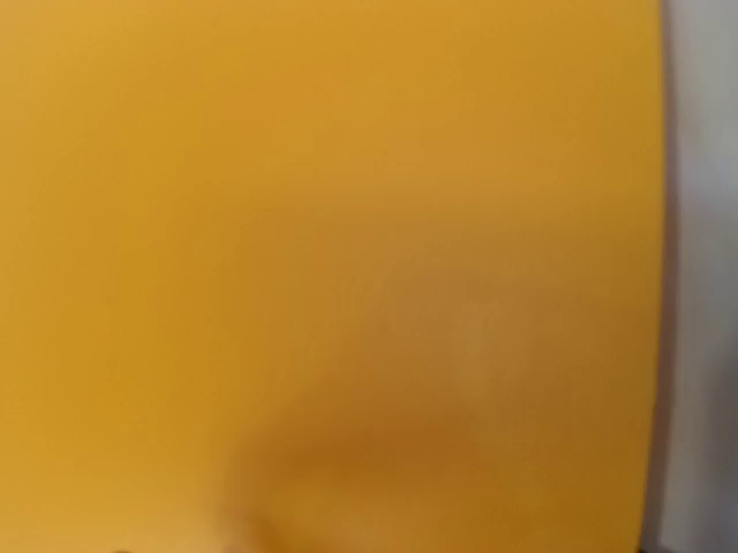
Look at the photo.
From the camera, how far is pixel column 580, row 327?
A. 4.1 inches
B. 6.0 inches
A. 4.1 inches

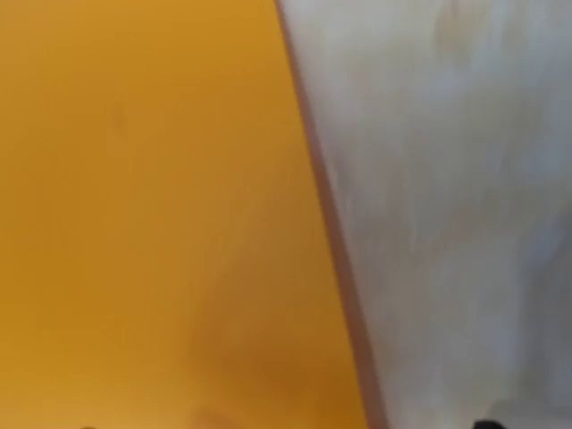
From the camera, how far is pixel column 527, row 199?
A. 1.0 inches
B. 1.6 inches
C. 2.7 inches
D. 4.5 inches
D. 4.5 inches

